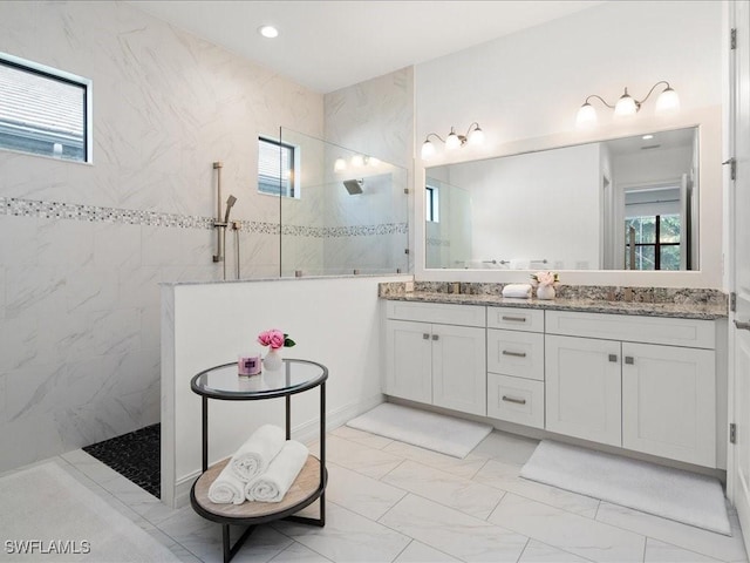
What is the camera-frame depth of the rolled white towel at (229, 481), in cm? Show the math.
Opposite edges: (227, 463), (226, 504)
Real span across the view: about 15.6 cm
Apparent span = sqrt((227 - 226)^2 + (504 - 463)^2) = 41 px
Focal length: about 420 px
Depth = focal length * real span / apparent span = 420 * 15.6 / 41 = 159.8 cm
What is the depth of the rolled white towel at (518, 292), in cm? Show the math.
Opposite edges: (502, 291), (532, 291)
Real span across the view: about 20.4 cm
Apparent span = 532 - 502 = 30 px
Depth = focal length * real span / apparent span = 420 * 20.4 / 30 = 285.6 cm
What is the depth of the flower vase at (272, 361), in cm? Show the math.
Opposite edges: (272, 348), (272, 371)
Real span across the view: about 10.0 cm
Apparent span = 371 - 348 = 23 px
Depth = focal length * real span / apparent span = 420 * 10.0 / 23 = 182.6 cm
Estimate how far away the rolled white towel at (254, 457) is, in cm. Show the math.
Opposite edges: (280, 427), (236, 475)
Real span across the view: about 26.7 cm
Apparent span = sqrt((280 - 236)^2 + (475 - 427)^2) = 65 px
Depth = focal length * real span / apparent span = 420 * 26.7 / 65 = 172.5 cm
